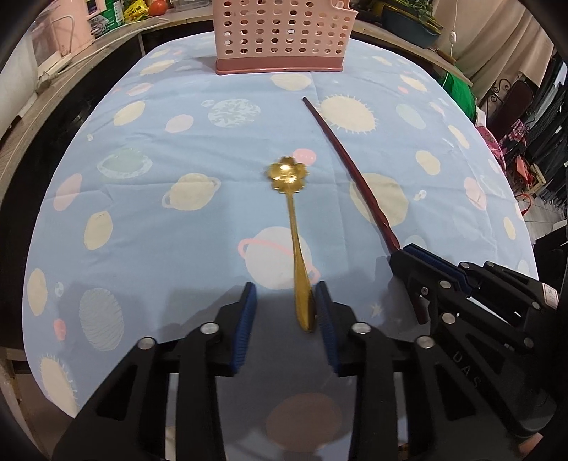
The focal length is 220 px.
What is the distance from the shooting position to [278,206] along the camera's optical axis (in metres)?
0.153

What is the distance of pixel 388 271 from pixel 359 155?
0.347 ft

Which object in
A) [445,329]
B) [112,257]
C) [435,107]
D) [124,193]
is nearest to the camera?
[445,329]

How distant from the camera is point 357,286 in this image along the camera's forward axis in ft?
0.441

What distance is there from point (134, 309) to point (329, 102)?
26.5 centimetres

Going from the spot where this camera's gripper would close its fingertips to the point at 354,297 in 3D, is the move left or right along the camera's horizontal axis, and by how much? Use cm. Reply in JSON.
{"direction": "right", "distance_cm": 4.5}

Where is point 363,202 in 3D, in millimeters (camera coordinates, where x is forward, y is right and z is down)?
(162, 61, -21)

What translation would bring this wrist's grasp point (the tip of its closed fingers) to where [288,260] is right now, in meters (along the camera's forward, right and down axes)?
(0.008, 0.003, -0.016)

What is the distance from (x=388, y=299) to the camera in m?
0.132

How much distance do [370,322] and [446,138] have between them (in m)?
0.267

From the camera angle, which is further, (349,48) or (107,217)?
(349,48)

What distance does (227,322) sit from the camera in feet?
0.275

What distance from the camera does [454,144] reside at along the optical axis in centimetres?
21.8

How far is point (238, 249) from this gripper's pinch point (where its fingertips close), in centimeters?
3.8

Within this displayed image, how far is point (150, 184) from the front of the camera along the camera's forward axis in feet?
0.493

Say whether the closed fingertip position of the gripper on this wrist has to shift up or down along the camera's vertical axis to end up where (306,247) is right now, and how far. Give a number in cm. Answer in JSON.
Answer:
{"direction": "up", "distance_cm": 2.3}

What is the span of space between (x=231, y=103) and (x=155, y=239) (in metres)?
0.158

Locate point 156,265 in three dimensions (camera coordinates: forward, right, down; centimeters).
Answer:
(12.7, -8.6, 2.4)

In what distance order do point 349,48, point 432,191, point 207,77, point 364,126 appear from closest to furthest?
1. point 432,191
2. point 364,126
3. point 207,77
4. point 349,48

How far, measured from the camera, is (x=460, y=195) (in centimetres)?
17.9

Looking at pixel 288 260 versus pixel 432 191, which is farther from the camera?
pixel 432 191

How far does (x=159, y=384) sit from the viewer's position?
0.175ft

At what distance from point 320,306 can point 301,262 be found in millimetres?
37

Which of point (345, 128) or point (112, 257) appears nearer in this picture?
point (112, 257)

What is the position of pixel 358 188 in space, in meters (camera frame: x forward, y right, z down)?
(0.166, 0.059, -0.033)

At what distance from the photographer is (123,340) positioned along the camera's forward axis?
10.3cm

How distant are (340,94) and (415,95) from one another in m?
0.164
